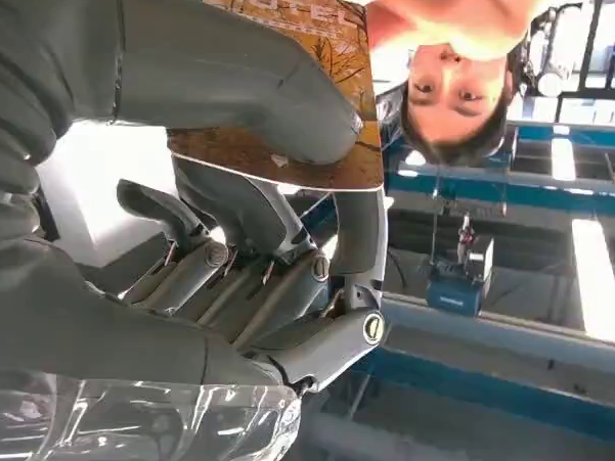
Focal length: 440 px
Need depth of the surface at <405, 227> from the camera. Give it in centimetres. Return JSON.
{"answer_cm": 358.2}
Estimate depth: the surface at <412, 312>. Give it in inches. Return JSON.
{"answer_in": 93.5}
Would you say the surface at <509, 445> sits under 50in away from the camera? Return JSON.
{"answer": false}
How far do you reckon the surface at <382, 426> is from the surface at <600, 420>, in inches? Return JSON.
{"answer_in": 37.4}
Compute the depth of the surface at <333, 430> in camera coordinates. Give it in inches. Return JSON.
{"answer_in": 83.5}
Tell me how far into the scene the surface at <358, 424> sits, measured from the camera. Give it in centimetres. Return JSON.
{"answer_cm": 212.9}
